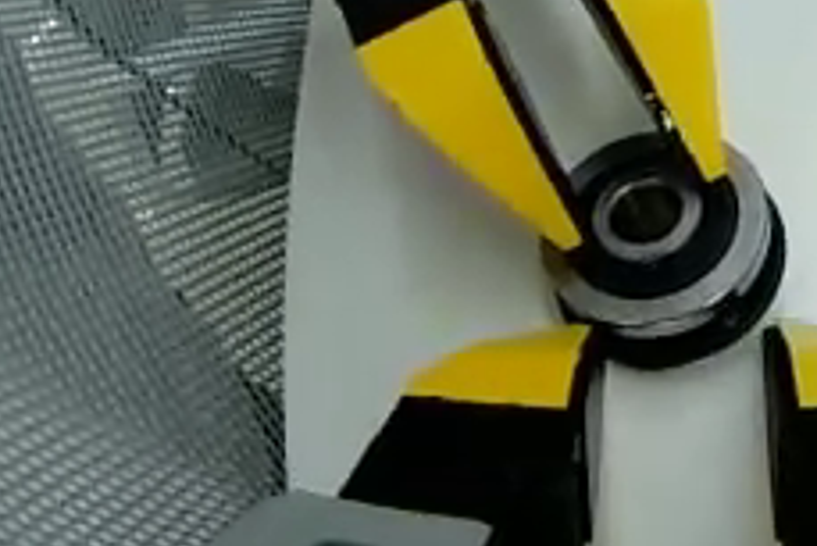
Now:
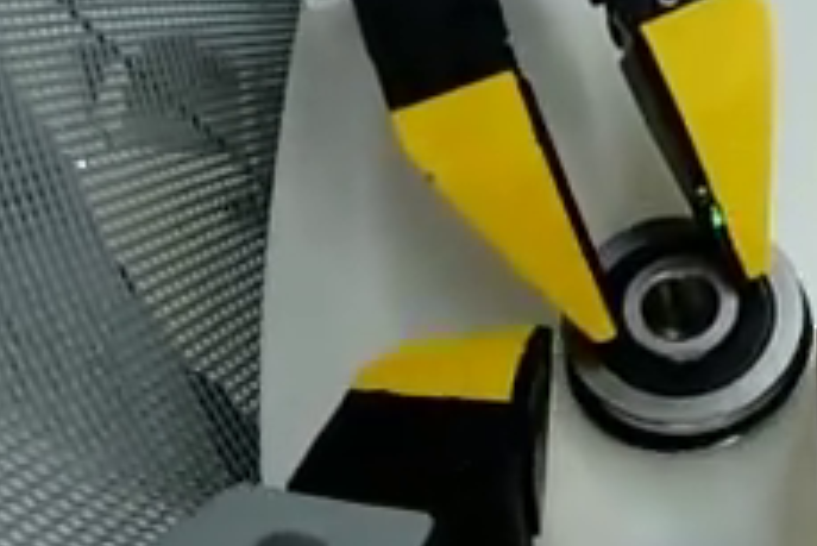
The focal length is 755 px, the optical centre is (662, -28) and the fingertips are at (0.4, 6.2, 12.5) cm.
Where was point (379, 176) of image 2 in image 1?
[385, 151]
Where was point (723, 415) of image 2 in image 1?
[691, 314]
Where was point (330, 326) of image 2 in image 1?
[355, 298]
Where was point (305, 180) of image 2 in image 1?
[320, 163]
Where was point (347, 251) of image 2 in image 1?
[365, 229]
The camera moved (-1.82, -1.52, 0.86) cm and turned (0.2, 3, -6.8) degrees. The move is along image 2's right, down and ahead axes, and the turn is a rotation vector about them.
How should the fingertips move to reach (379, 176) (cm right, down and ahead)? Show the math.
Match in image 1: (385, 151)
Lens distortion: too large to triangulate
Depth by eye ≈ 16.9 cm
Right of the camera ≈ -6.8 cm
Down from the camera ≈ 4.9 cm
Offset = (right, down, depth) - fingertips = (-6.8, 4.9, 16.9) - (0.4, 6.2, 12.5) = (-7.2, -1.3, 4.4) cm
Is that point where the fingertips would close? no
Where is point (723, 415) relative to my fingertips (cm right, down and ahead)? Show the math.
Match in image 1: (691, 314)
Lens distortion: too large to triangulate
Depth by eye ≈ 10.5 cm
Right of the camera ≈ 1.0 cm
Down from the camera ≈ 7.0 cm
Offset = (right, down, depth) - fingertips = (1.0, 7.0, 10.5) - (0.4, 6.2, 12.5) = (0.6, 0.8, -2.0) cm
Is that point where the fingertips would close? yes
